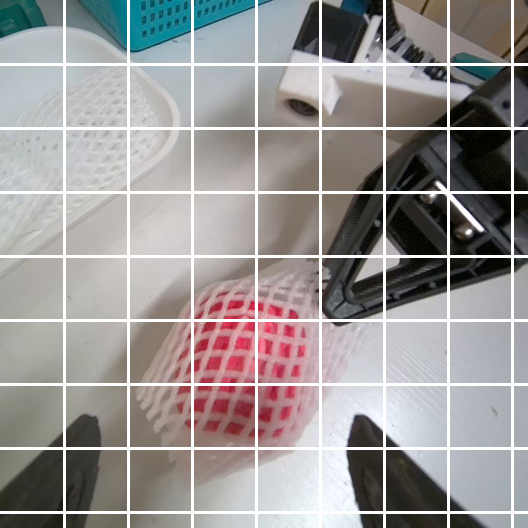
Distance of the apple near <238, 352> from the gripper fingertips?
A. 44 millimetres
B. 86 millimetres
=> A. 44 millimetres
